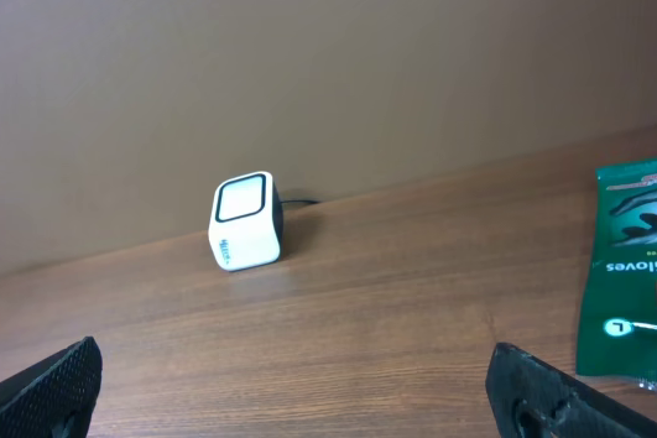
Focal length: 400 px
Approach-axis distance from fingertips to the green packet @ (x=637, y=303), please.
(a) 5.7 centimetres
(b) 16.2 centimetres
(c) 9.6 centimetres
(d) 27.3 centimetres
(b) 16.2 centimetres
How far do I need to slide sideways to line up with the green packet @ (x=637, y=303)?
(a) left by 24.4 centimetres
(b) right by 24.4 centimetres
(b) right by 24.4 centimetres
